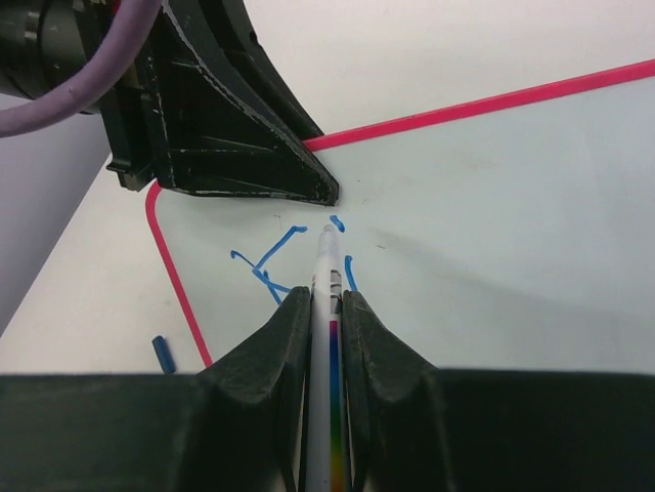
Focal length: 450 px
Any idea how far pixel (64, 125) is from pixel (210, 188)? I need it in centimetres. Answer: 51
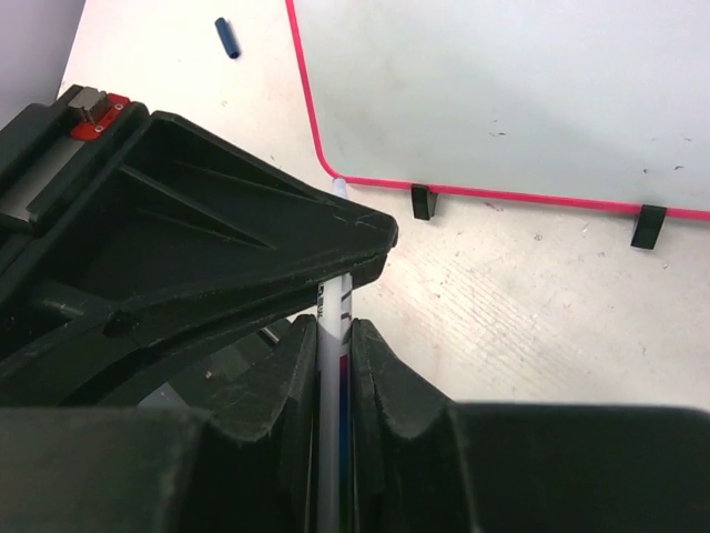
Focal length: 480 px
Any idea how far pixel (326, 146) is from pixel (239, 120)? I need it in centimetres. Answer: 14
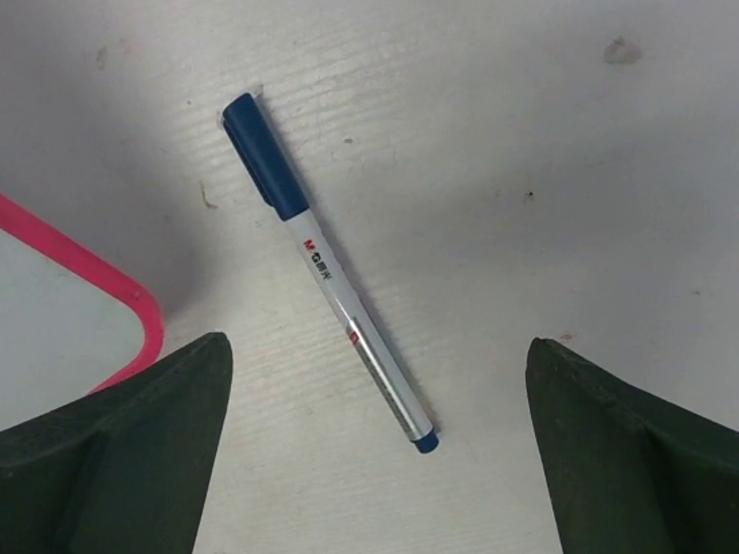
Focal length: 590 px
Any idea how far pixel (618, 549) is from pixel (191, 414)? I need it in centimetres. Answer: 8
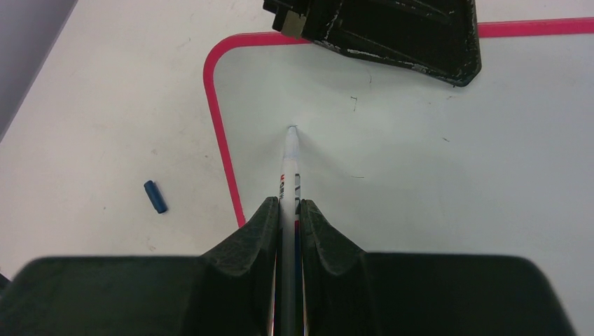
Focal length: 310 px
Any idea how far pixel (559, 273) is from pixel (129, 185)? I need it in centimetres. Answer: 44
